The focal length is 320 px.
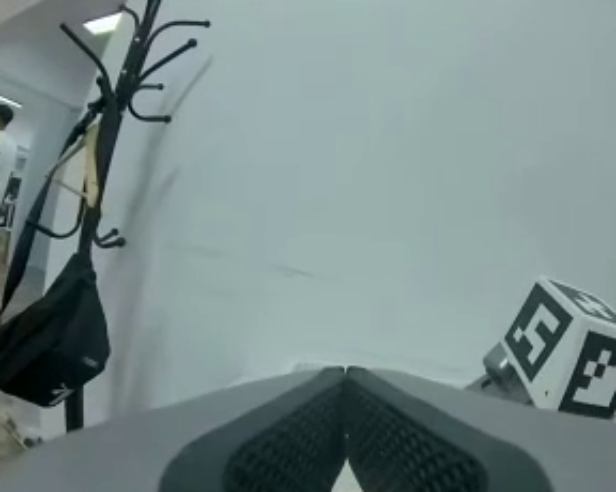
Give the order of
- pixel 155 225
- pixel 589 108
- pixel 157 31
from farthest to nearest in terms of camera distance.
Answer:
pixel 155 225
pixel 157 31
pixel 589 108

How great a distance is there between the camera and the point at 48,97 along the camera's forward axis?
2953 millimetres

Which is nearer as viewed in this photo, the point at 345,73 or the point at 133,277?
the point at 345,73

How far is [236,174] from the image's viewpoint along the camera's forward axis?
0.824 metres

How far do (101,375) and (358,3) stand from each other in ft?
4.530

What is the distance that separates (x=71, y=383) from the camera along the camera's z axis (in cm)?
59.3

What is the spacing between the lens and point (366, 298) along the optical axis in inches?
28.27

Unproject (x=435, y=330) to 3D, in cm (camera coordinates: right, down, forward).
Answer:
(27.4, 19.0, 67.1)

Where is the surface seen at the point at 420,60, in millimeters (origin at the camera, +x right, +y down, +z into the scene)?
(274, -458, 689)

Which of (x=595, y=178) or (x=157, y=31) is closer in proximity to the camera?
(x=595, y=178)

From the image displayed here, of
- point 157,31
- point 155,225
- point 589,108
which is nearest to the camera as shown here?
point 589,108

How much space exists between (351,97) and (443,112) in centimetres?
22.9

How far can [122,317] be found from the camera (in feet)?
3.044

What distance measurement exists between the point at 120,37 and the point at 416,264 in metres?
1.322

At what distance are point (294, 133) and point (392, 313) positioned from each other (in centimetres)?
49.4

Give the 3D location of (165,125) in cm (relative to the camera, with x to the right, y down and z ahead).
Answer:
(-43.9, -35.6, 90.7)

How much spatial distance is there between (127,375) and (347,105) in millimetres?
1004

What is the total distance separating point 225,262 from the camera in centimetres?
82.4

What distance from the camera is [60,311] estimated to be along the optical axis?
1.811 feet

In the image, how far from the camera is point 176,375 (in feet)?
2.832

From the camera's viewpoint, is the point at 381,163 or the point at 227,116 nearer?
the point at 381,163

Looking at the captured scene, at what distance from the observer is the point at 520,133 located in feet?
2.020

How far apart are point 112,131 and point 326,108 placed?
51.1cm
